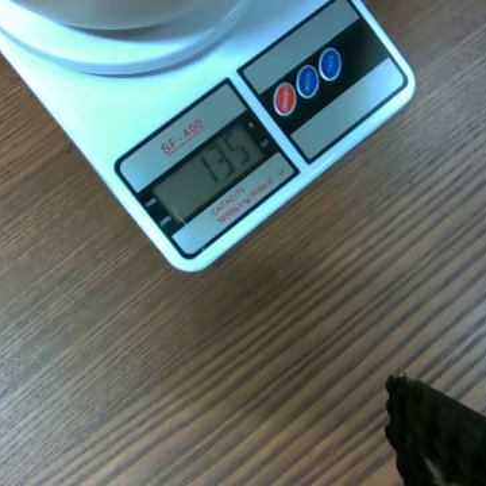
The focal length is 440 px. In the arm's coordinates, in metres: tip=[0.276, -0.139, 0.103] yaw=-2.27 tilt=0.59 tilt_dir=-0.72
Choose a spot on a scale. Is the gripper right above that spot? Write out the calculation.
Scale: pixel (209, 105)
Going straight down, the gripper lands at: (189, 346)
Error right in the picture: about 0.007 m
Error up in the picture: about 0.109 m
Picture right, in the arm's axes = (cos(yaw), sin(yaw)) = (cos(-2.27), sin(-2.27)) = (-0.644, -0.765)
Picture up, in the arm's axes = (-sin(yaw), cos(yaw)) = (0.765, -0.644)
Move = error right * picture right + error up * picture up = 0.007 * (-0.644, -0.765) + 0.109 * (0.765, -0.644) = (0.079, -0.076) m
New position = tip + move = (0.276, -0.139) + (0.079, -0.076) = (0.355, -0.215) m
Length of the move = sqrt(0.079^2 + (-0.076)^2) = 0.110 m
Lined up (within 0.02 m)? 0.110 >= 0.02, so no
